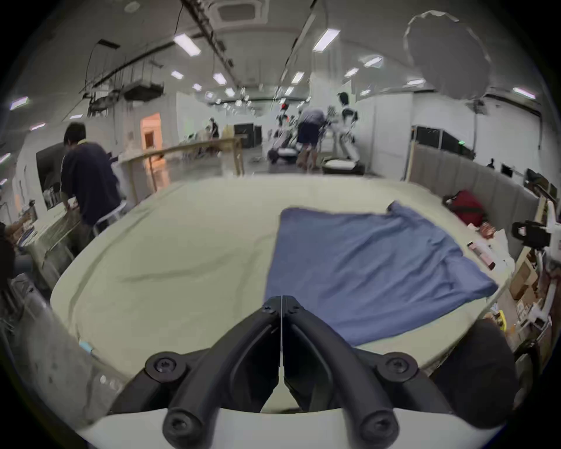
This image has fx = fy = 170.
Input: What's the camera-distance offset of the point at <262, 177> beyond the point at <317, 298>? Answer in metres.
Output: 0.755 m
Input: The point at <354, 175> from the point at <317, 298>, distance? Answer in metres.
Output: 2.614 m
Input: The point at <237, 259> and the point at <396, 108>: which of them is farther from the lens?
Output: The point at <396, 108>
Input: Find the depth of the point at <197, 336>. Answer in metres.
Output: 0.214 m
Input: Camera-to-point at <354, 175> range? Answer in metres.
Output: 2.454 m
Input: Camera distance of the point at <188, 215>? Answer in metres.
Output: 0.594 m
